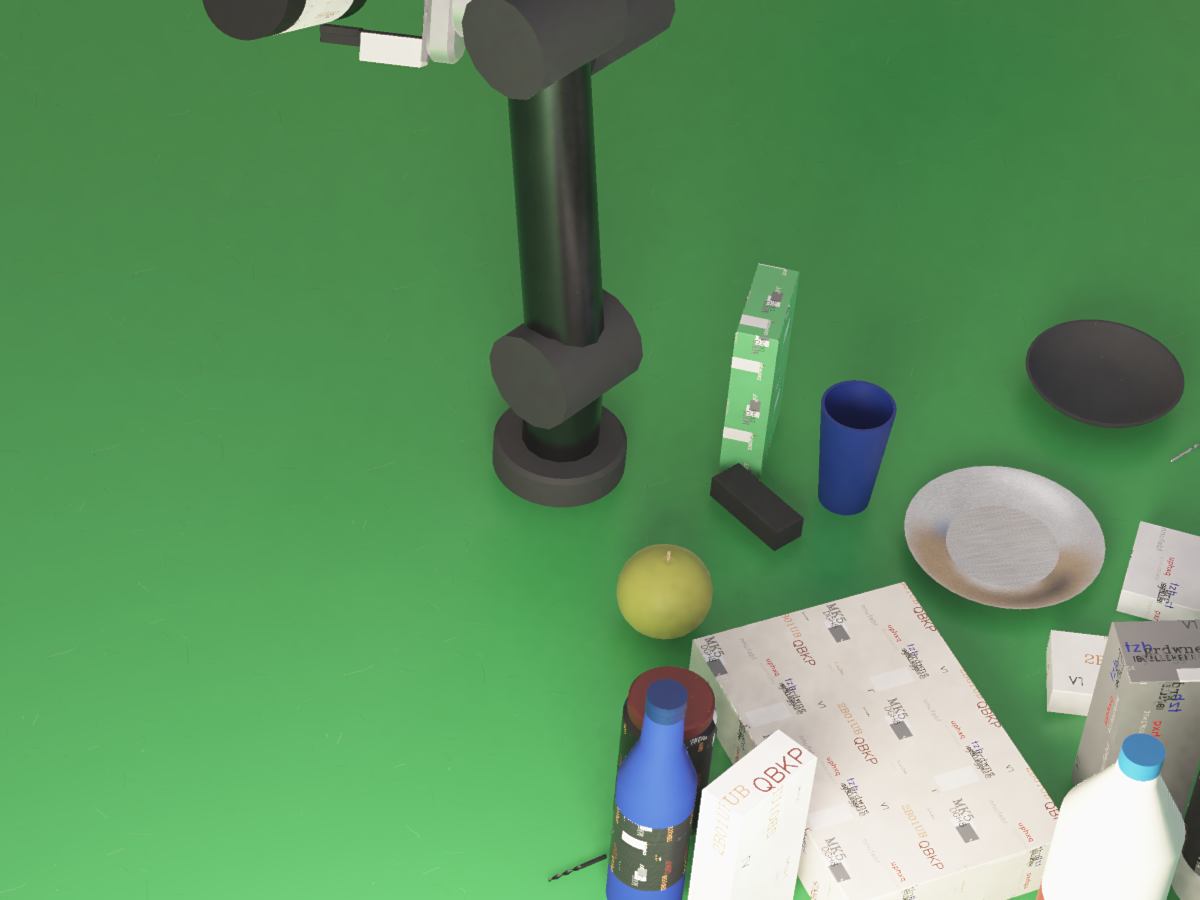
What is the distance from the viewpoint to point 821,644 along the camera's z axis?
2.408 m

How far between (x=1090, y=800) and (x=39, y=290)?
118.8cm

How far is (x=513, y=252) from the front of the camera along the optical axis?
111.70 inches

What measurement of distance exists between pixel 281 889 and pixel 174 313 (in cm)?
68.3

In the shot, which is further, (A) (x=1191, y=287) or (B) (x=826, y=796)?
(A) (x=1191, y=287)

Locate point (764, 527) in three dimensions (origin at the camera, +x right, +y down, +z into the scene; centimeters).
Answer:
(14.3, 6.7, 255.9)

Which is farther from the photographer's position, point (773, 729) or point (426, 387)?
point (426, 387)

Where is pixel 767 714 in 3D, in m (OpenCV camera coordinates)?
(0.134, 0.211, 2.349)

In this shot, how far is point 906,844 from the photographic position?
2.261 m

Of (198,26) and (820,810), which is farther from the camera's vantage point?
(198,26)

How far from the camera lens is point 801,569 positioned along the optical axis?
2551 mm

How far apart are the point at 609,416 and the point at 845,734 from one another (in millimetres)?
427

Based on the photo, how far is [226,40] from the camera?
10.031 ft

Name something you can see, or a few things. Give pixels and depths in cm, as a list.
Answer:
- box (1147,700): 224.1 cm
- block (756,506): 256.8 cm

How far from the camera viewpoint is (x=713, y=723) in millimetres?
2252

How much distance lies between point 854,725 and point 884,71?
3.185 feet

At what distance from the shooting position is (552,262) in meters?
2.438

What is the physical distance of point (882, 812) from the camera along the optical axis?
89.89 inches
